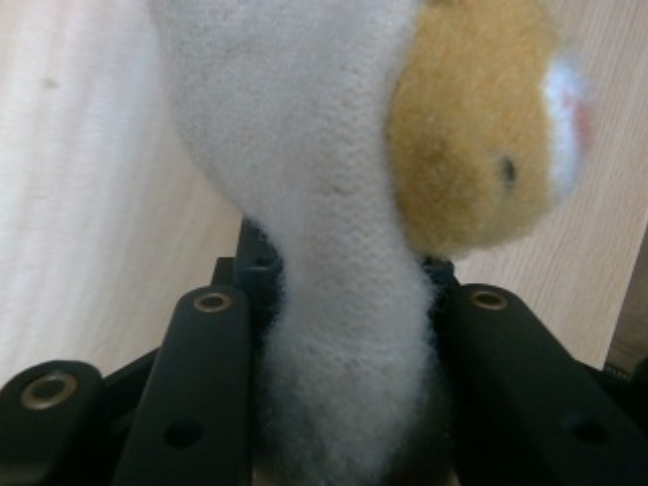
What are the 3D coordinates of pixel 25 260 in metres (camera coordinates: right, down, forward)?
(-0.105, 0.006, 0.147)

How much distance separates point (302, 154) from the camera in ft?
0.229

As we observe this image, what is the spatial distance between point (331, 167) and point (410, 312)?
2.7 cm

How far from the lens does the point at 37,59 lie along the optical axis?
15.1cm

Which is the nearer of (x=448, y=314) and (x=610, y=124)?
(x=448, y=314)

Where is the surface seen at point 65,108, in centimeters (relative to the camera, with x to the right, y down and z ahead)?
(-9.3, -4.9, 15.1)

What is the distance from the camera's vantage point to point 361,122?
65mm

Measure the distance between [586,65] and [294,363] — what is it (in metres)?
0.183

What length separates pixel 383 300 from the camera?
7.0cm

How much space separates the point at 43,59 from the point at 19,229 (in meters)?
0.062

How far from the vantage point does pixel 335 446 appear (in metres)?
0.069

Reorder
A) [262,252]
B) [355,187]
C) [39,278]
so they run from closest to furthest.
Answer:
[355,187]
[262,252]
[39,278]

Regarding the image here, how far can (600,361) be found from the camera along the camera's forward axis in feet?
0.590

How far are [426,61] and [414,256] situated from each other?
1.16 inches

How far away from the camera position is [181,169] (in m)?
0.157

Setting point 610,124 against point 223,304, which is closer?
point 223,304

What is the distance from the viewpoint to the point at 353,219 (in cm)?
6.8

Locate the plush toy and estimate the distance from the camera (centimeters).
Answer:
[341,304], 7.1 centimeters
